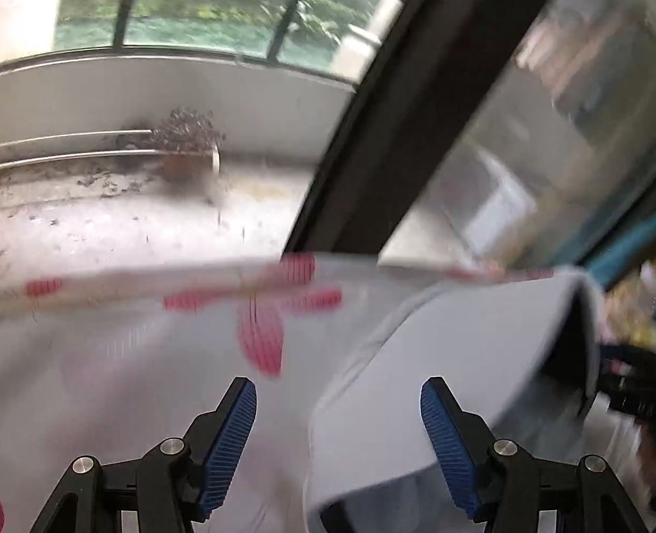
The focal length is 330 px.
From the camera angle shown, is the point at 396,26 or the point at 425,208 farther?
the point at 425,208

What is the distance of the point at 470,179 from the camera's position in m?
1.88

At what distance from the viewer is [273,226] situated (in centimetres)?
133.7

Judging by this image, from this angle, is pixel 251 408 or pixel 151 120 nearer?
pixel 251 408

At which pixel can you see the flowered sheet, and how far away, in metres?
(77, 374), 0.107 metres

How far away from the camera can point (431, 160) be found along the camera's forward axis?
0.793ft

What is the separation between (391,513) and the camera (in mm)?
116

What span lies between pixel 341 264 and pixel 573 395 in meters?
0.20

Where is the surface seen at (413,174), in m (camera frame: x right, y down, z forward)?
(0.067, -0.074, 0.249)

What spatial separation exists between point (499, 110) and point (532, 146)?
0.35m

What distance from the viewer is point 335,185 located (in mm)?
275

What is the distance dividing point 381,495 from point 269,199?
1410 millimetres

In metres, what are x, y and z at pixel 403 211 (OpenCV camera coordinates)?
(0.065, -0.049, 0.279)

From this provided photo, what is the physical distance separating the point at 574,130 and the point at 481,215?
0.80m

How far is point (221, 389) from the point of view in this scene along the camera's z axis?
135 millimetres

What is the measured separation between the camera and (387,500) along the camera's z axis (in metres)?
0.12

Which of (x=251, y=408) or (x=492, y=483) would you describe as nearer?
(x=492, y=483)

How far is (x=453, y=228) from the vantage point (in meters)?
2.01
